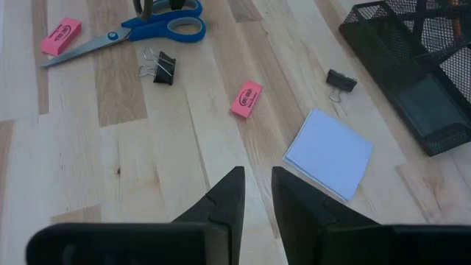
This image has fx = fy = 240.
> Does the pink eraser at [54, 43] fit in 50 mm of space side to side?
yes
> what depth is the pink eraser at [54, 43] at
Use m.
0.256 m
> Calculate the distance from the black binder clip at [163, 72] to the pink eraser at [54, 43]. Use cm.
12.2 cm
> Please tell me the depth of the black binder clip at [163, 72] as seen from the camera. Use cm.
25.4 cm
